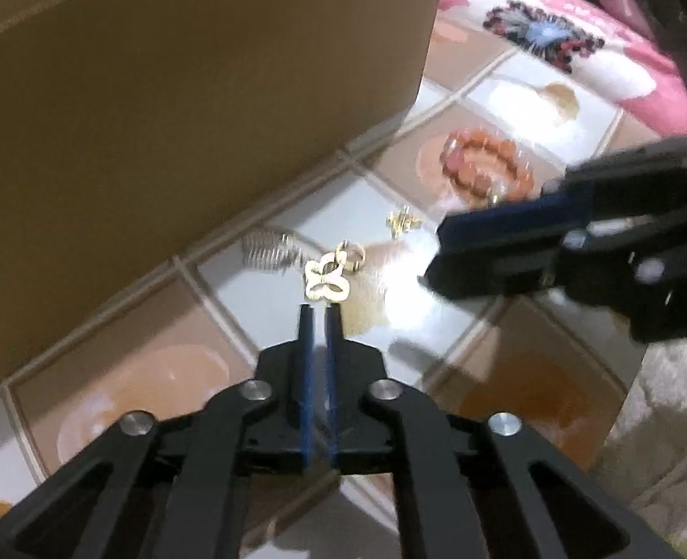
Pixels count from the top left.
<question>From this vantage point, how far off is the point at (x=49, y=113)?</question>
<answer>6.6 centimeters</answer>
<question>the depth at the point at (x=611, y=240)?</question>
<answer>8.4 centimeters</answer>
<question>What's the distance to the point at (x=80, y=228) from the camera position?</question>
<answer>9.9 centimeters</answer>
